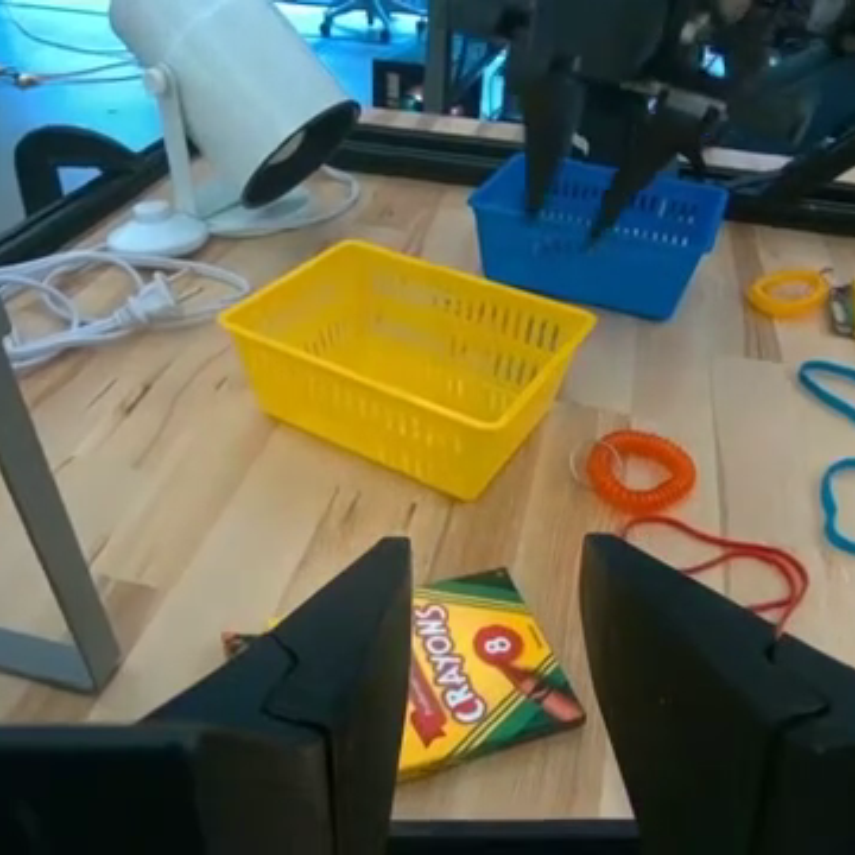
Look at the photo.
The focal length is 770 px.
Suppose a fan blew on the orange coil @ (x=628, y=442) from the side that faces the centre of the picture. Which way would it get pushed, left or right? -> Right
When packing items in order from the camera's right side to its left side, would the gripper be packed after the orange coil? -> Yes
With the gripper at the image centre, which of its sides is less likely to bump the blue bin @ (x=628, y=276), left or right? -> Left
